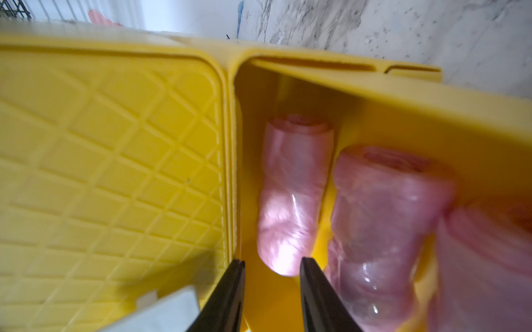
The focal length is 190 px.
Q: What distance lies between the yellow plastic drawer @ (x=115, y=215) and the tips of the gripper (metres)? Digits only.
A: 0.071
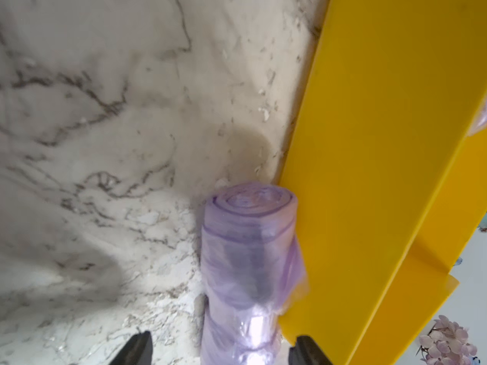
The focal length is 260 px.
Q: What distance lies between the lilac roll @ (x=251, y=257) and the tips of the gripper (metres)? Digits only.
A: 0.034
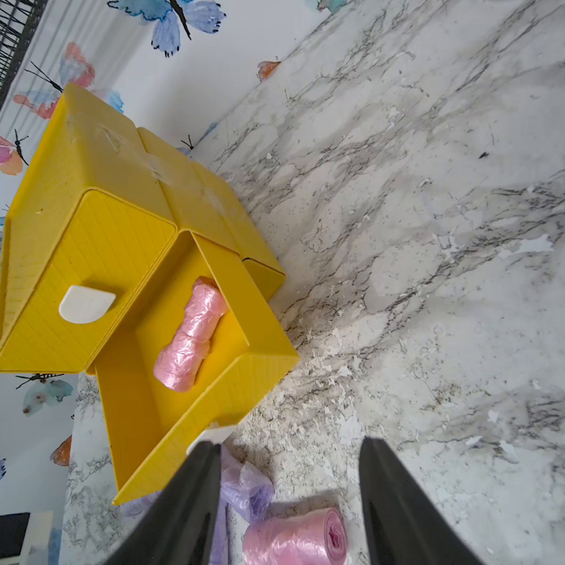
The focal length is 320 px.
Q: What distance lies between the pink roll @ (x=299, y=540) and the tips of the gripper (metres)? Digits only.
A: 0.227
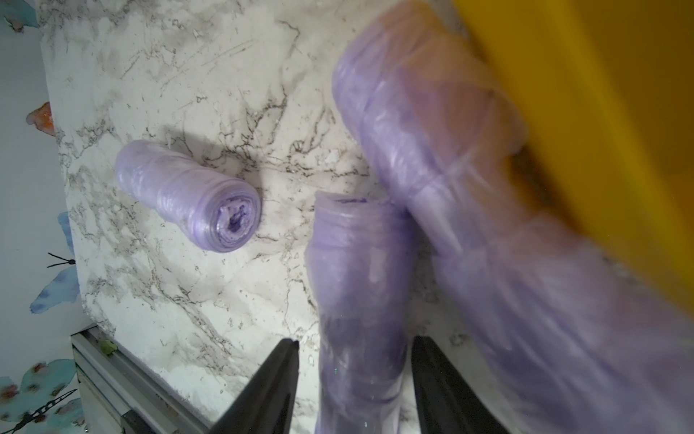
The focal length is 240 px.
Q: What distance lies between the stored lilac roll @ (x=201, y=199) and the tips of the gripper (metres)? Digits only.
A: 0.089
